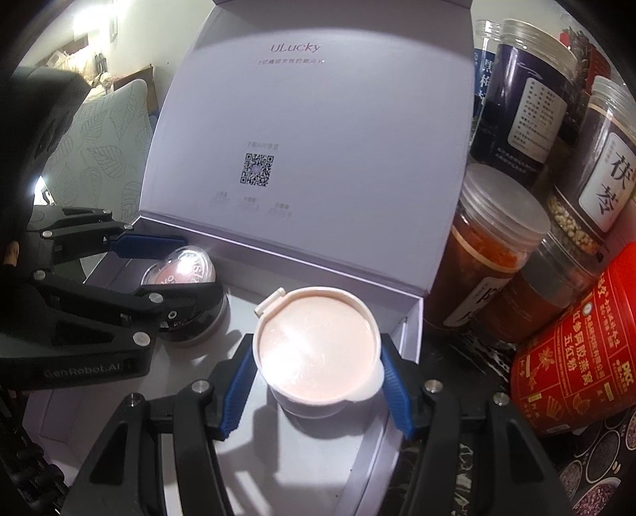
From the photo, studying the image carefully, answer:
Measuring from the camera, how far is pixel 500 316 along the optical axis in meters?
0.140

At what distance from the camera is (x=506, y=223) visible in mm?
89

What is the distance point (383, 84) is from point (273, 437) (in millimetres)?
213

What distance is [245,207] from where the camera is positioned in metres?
0.135

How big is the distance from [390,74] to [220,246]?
148mm

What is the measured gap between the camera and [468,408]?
0.063 metres

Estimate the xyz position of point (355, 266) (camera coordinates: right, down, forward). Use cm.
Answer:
(2.1, -0.5, 12.8)

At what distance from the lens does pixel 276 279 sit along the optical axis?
0.510ft

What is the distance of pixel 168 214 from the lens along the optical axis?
15.2 cm

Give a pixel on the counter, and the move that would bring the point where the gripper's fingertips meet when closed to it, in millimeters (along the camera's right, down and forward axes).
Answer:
(457,349), offset (111, 23, 34)

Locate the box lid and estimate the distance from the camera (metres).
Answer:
(318, 119), 0.112 metres

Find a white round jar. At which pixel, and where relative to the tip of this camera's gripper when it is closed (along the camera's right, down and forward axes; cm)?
(318, 349), offset (0.0, -0.3, -2.4)

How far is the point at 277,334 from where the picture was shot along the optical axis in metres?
0.109

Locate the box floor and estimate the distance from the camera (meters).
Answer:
[302,468], 0.112 meters

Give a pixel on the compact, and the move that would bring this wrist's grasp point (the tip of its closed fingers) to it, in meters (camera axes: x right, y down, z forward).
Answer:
(187,266), offset (-0.086, -0.042, 0.017)

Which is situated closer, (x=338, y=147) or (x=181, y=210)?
(x=338, y=147)

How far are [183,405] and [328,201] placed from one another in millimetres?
112

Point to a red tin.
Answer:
(576,349)

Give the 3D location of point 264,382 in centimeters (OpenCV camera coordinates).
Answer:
(-3.4, 7.0, 14.5)

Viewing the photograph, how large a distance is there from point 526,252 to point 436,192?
6.0 centimetres

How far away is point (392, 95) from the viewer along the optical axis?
99 mm

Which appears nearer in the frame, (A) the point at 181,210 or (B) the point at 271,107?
(B) the point at 271,107
